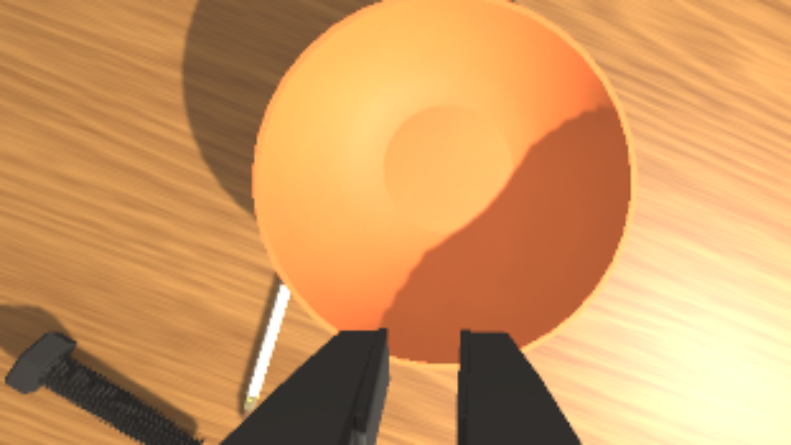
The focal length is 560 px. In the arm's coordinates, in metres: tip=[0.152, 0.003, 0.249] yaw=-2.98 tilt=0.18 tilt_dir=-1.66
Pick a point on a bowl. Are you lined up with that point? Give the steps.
Bowl: pixel (443, 176)
Spot straight below the gripper: (443, 176)
Offset right in the image ≈ 0.000 m
Offset up in the image ≈ 0.000 m
Image right, in the arm's axes = (cos(yaw), sin(yaw)) = (cos(-2.98), sin(-2.98)) = (-0.987, -0.161)
Image up, in the arm's axes = (-sin(yaw), cos(yaw)) = (0.161, -0.987)
Move = offset right × image right + offset up × image up = 0.000 × (-0.987, -0.161) + 0.000 × (0.161, -0.987) = (0.000, 0.000) m
Target = tip + move = (0.152, 0.003) + (0.000, 0.000) = (0.152, 0.003) m
Distance to move = √(0.000² + 0.000²) = 0.000 m
Lined up (within 0.02 m)? 0.000 < 0.02, so yes
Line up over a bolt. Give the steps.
Bolt: pixel (97, 397)
Spot straight below the gripper: (443, 176)
Offset right in the image ≈ -0.196 m
Offset up in the image ≈ -0.125 m
Image right, in the arm's axes = (cos(yaw), sin(yaw)) = (cos(-2.98), sin(-2.98)) = (-0.987, -0.161)
Image up, in the arm's axes = (-sin(yaw), cos(yaw)) = (0.161, -0.987)
Move = offset right × image right + offset up × image up = -0.196 × (-0.987, -0.161) + (-0.125) × (0.161, -0.987) = (0.173, 0.155) m
Target = tip + move = (0.152, 0.003) + (0.173, 0.155) = (0.325, 0.158) m
Distance to move = √(0.173² + 0.155²) = 0.232 m
Lined up already (within 0.02 m)? 0.232 ≥ 0.02, so no
